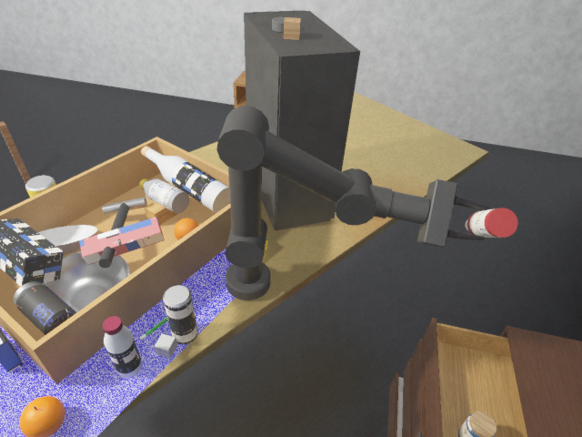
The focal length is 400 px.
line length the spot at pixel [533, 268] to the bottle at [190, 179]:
2.130 m
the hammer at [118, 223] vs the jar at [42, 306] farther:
The hammer
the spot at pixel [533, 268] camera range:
2.331 m
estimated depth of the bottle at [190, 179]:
1.061 m
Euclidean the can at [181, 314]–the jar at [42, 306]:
0.252 m
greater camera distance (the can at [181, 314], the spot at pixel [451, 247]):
The spot at pixel [451, 247]
